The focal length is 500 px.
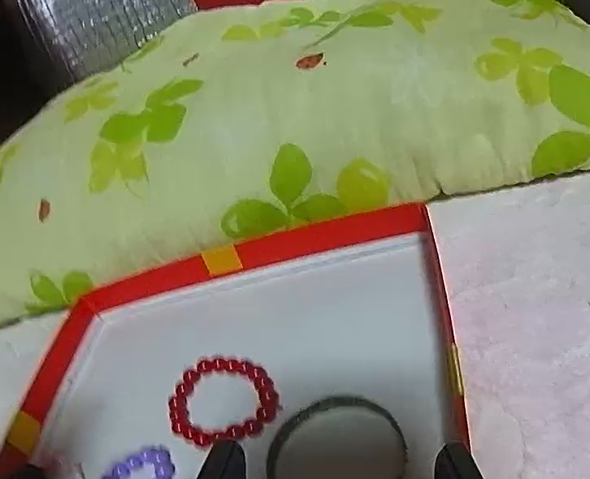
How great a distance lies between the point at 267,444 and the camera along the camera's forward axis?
222mm

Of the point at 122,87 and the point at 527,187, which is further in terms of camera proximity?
the point at 122,87

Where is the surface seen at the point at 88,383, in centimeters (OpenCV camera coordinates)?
(-14.6, 9.5, 31.8)

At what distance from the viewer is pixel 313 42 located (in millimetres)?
385

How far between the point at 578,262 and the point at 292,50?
261 millimetres

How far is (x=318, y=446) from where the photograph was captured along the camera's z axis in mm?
213

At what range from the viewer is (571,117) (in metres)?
0.291

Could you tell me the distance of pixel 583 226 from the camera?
0.277m

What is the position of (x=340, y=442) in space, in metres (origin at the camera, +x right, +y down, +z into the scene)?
(0.020, 0.091, 0.210)

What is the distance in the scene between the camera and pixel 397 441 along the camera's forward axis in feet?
0.655

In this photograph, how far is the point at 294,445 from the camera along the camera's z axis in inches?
8.54

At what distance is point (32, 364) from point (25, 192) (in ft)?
0.524

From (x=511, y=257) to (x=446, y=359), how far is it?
0.295 ft

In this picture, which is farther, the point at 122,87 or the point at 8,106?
the point at 8,106

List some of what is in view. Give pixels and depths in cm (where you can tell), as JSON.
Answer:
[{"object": "red-rimmed white tray", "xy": [223, 261], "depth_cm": 33.8}, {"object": "grey bangle", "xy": [336, 454]}]

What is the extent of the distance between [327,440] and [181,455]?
8.0 centimetres

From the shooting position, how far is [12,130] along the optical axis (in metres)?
0.918
